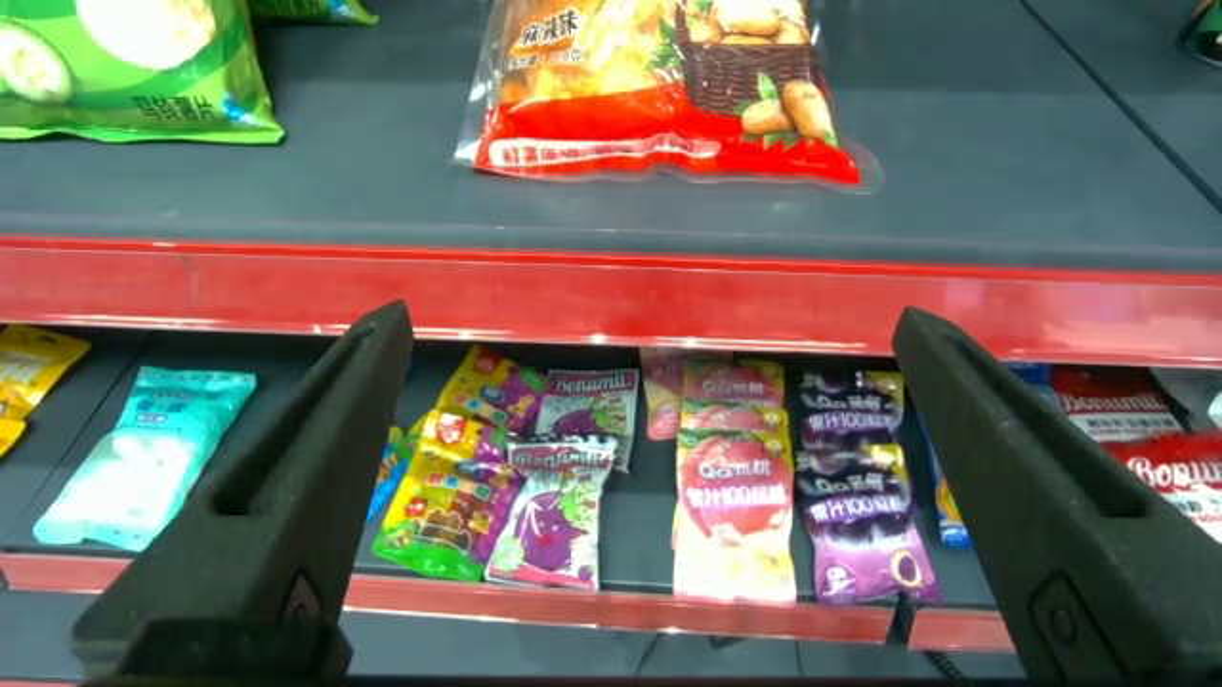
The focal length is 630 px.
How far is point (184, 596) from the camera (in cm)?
6.7
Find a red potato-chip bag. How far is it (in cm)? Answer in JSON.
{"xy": [659, 86], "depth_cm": 27.4}
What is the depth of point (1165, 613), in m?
0.066
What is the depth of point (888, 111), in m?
0.334
